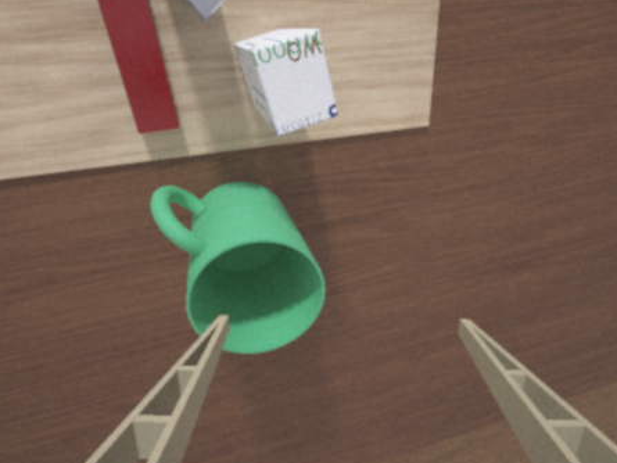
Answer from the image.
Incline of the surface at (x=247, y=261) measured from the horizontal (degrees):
1
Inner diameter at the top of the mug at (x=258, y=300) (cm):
7.4
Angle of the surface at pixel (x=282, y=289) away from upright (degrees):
1
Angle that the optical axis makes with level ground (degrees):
60
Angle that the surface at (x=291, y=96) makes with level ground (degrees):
0
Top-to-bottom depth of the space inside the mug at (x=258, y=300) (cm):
9.0
